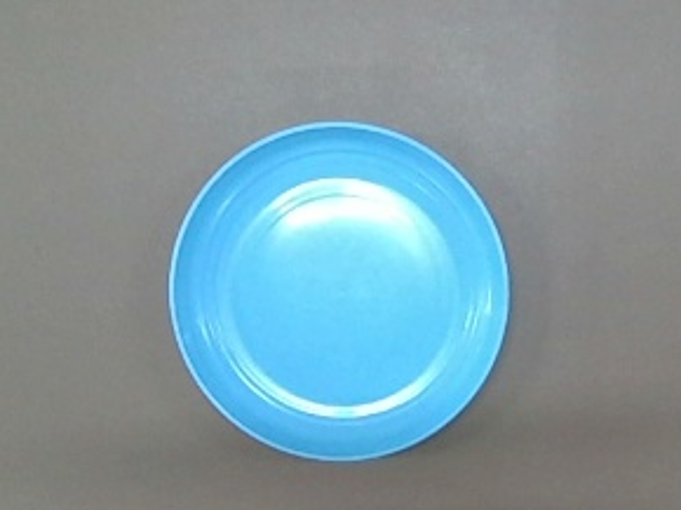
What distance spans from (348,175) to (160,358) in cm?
16.0

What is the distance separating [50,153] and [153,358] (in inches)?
5.36

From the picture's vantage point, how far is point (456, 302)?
542 mm

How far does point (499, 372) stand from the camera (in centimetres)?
54.8

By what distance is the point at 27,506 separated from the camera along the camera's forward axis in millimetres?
573

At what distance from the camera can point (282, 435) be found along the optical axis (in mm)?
541

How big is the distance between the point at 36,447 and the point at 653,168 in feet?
1.361

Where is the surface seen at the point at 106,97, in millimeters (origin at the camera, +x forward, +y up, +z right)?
(564, 92, -137)

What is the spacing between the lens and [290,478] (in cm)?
56.0

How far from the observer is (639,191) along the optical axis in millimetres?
540

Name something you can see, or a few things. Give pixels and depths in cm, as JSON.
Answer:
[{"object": "blue plate", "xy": [339, 292], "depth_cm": 55.0}]

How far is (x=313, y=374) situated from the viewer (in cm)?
55.0

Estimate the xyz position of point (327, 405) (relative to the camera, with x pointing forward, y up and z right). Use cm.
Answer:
(55.0, -9.2, -0.7)

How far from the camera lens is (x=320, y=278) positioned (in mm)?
550

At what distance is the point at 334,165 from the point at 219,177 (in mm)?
67
